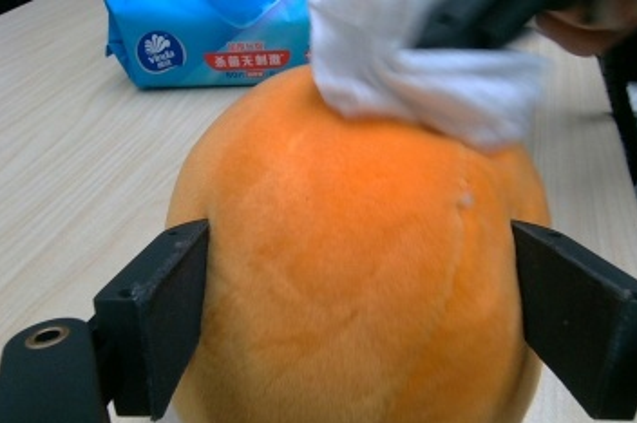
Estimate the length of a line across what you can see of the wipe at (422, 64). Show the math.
Physical size: about 5.7 cm
Edges: (312, 40), (540, 91)
Apparent size = sqrt((540 - 312)^2 + (91 - 40)^2) = 234 px
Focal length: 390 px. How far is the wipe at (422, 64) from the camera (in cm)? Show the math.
Distance from the camera = focal length * physical size / apparent size = 390 * 5.7 / 234 = 9.5 cm
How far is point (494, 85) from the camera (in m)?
0.090
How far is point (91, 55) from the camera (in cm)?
35.3
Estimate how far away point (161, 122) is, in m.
0.275
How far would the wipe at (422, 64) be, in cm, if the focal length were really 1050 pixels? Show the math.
Distance from the camera = focal length * physical size / apparent size = 1050 * 5.7 / 234 = 25.6 cm
